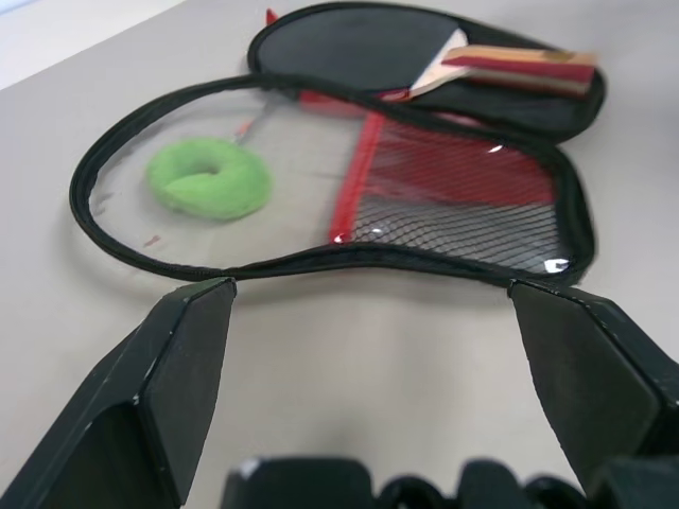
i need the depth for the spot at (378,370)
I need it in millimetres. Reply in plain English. Relative to the camera, the spot at (378,370) sits at a depth of 155 mm.
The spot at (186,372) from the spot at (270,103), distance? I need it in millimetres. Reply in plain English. In the real scene, the spot at (186,372) and the spot at (270,103) are separated by 254 mm, point to point.
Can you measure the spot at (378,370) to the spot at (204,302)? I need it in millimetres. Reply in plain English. The spot at (204,302) lies at a distance from the spot at (378,370) of about 91 mm.
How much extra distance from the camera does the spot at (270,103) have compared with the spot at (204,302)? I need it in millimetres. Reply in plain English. The depth offset of the spot at (270,103) relative to the spot at (204,302) is 208 mm.
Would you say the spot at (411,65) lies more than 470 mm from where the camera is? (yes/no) No
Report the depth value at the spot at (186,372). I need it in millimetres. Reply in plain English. From the lens, the spot at (186,372) is about 71 mm away.
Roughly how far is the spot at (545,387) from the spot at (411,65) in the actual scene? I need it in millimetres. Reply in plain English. From the spot at (545,387) to the spot at (411,65) it is 283 mm.
